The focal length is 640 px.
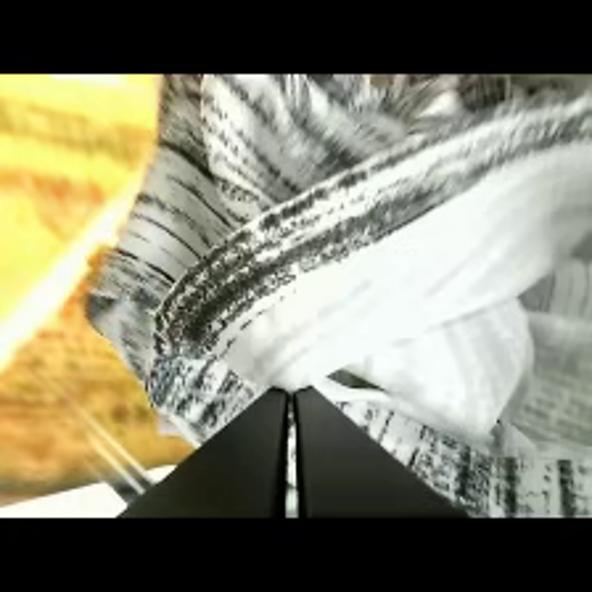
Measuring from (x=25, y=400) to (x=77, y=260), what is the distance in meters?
0.062

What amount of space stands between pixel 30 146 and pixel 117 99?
0.131 ft

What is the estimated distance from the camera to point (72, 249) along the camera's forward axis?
25.8 centimetres

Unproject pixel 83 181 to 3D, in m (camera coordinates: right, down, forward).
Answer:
(-0.077, -0.050, 0.255)

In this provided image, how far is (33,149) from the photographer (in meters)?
0.241

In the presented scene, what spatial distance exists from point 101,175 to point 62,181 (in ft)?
0.053

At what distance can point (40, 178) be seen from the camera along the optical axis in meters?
0.245

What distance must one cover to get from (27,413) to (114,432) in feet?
0.139

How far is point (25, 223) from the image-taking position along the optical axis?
246mm

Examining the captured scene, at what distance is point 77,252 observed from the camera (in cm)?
26.0

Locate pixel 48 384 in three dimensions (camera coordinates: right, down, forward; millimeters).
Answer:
(-95, 33, 266)

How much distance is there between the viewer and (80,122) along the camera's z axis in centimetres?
24.9

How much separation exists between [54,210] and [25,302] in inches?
1.52

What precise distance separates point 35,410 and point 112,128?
4.78 inches

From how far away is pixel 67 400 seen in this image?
0.273 metres

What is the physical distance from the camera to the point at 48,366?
10.39 inches

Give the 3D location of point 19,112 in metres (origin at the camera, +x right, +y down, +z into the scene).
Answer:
(-0.095, -0.072, 0.235)

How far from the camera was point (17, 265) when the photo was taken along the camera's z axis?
247 millimetres
